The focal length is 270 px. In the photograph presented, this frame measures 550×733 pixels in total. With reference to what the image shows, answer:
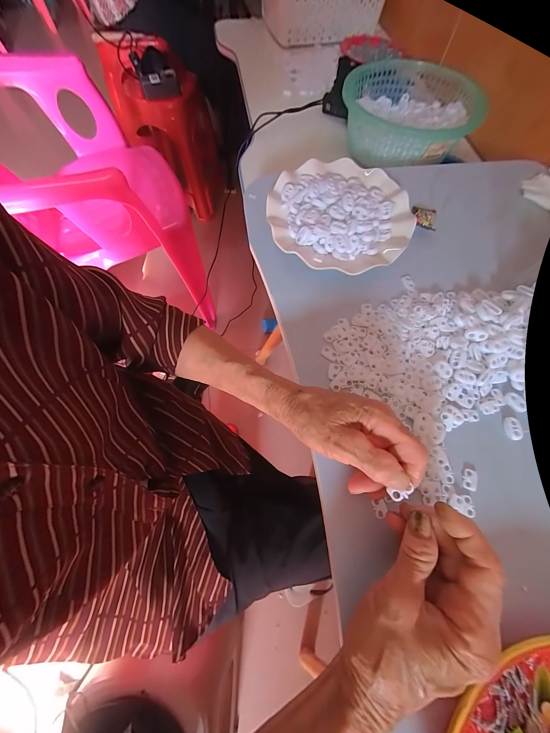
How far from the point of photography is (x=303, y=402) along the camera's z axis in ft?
0.713

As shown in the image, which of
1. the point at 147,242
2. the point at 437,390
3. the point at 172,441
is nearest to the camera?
the point at 437,390

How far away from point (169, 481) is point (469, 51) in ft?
3.532

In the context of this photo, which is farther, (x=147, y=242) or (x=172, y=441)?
(x=147, y=242)

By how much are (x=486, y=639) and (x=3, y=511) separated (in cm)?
29.2

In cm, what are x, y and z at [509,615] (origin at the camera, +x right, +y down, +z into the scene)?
(18.4, 19.6, 21.2)

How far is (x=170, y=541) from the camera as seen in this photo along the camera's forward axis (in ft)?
1.085

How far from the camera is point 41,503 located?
0.625 feet

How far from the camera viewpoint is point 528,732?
0.183 metres

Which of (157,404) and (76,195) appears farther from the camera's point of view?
(76,195)

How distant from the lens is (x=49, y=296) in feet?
0.673

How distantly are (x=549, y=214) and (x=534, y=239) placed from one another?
1.47 inches

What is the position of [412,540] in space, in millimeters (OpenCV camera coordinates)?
(94, 119, 185)

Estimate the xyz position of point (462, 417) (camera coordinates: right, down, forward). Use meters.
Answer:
(0.188, 0.051, 0.271)

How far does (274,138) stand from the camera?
0.560 meters

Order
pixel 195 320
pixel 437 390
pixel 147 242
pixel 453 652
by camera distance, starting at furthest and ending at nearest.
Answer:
pixel 147 242, pixel 195 320, pixel 437 390, pixel 453 652

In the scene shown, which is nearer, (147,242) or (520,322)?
(520,322)

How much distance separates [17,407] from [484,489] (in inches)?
15.02

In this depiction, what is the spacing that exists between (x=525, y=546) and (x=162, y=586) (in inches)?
14.36

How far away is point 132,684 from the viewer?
483mm

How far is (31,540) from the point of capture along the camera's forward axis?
0.187 meters

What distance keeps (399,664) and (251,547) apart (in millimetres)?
226

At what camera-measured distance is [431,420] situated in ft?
0.872
